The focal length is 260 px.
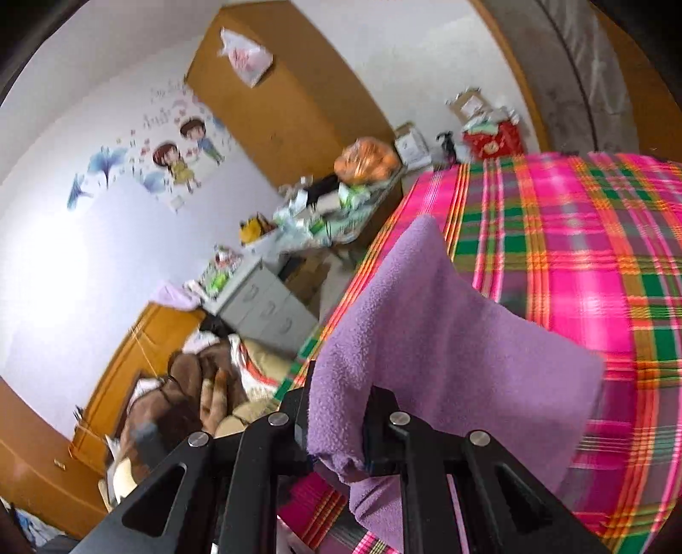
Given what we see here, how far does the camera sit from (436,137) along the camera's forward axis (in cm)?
139.2

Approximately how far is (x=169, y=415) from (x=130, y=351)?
1453 millimetres

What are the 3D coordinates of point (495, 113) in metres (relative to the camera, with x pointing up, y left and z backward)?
(0.948, -0.806, -0.900)

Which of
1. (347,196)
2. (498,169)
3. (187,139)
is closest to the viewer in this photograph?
(498,169)

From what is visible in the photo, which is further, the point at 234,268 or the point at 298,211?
the point at 234,268

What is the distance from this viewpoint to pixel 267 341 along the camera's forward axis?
143.3cm

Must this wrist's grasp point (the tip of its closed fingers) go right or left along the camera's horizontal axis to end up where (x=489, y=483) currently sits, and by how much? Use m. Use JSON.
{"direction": "right", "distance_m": 0.037}

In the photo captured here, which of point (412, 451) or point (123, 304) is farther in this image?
point (123, 304)

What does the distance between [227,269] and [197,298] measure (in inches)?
9.66

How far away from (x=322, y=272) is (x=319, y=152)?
2.992 feet

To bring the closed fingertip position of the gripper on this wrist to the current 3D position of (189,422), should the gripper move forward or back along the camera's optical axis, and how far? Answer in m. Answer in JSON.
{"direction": "forward", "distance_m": 0.047}

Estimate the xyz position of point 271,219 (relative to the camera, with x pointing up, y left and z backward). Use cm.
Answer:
(60.8, 51.0, -188.6)

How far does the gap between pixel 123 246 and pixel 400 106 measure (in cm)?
198.8

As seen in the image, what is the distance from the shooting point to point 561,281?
216mm

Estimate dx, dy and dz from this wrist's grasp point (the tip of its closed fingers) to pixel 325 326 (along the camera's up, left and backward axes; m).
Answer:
(-0.008, 0.022, -0.288)

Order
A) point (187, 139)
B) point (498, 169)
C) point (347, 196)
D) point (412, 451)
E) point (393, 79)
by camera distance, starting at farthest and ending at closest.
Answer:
1. point (187, 139)
2. point (393, 79)
3. point (347, 196)
4. point (498, 169)
5. point (412, 451)

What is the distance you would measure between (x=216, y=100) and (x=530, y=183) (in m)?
1.942

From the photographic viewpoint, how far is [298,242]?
116.3cm

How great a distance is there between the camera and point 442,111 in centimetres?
122.0

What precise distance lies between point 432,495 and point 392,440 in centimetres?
2.7

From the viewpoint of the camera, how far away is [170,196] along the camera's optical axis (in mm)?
1371

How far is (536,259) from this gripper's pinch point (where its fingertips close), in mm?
291

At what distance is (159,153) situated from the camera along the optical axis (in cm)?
126.0

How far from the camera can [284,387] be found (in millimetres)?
375

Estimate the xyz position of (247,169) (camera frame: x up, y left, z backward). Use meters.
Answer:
(0.975, 0.685, -1.717)

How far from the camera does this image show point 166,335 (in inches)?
50.23

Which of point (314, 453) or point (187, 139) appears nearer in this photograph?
point (314, 453)
